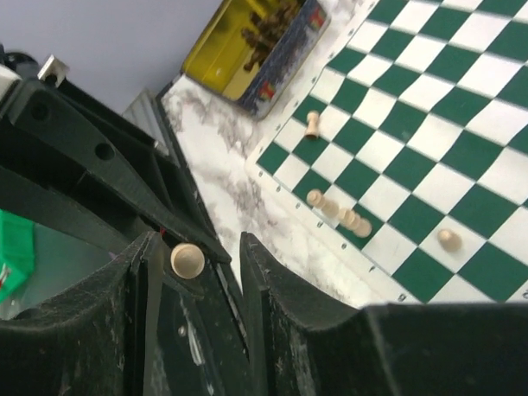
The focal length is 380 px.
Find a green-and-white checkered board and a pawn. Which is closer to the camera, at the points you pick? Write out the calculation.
Green-and-white checkered board: pixel (442, 95), depth ≈ 36.8 cm
Pawn: pixel (187, 255), depth ≈ 17.1 cm
Comparison: 17.1 < 36.8
Closer: pawn
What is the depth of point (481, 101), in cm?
34.2
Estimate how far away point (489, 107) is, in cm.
33.6
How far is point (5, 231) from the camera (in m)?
0.82
